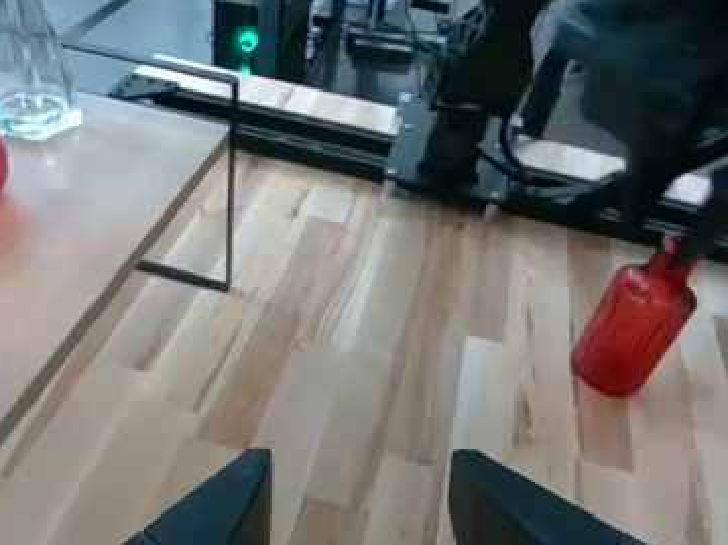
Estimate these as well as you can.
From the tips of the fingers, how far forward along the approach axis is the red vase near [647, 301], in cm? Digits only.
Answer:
35.4
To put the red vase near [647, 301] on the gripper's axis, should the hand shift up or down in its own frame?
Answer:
down
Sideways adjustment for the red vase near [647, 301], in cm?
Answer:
right by 22.6
